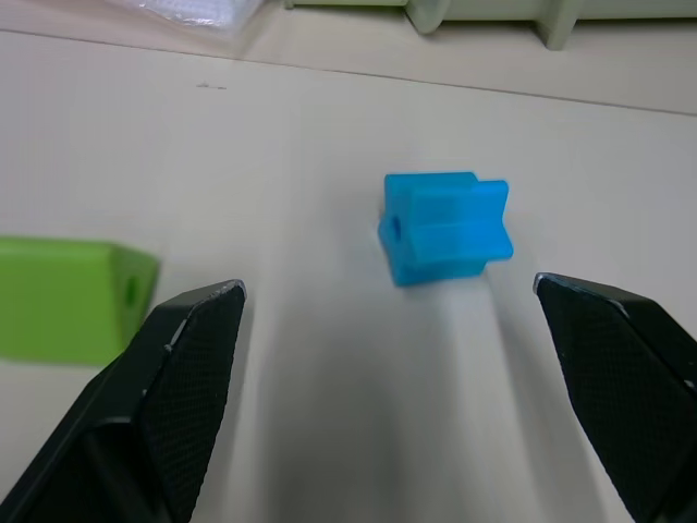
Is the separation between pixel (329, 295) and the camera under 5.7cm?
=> no
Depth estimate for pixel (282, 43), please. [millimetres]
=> around 229mm
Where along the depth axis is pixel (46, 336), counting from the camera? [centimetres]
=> around 9.6cm
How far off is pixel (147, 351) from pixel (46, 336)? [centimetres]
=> around 5.2cm
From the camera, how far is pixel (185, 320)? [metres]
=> around 0.069m
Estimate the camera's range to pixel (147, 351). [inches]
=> around 2.5in
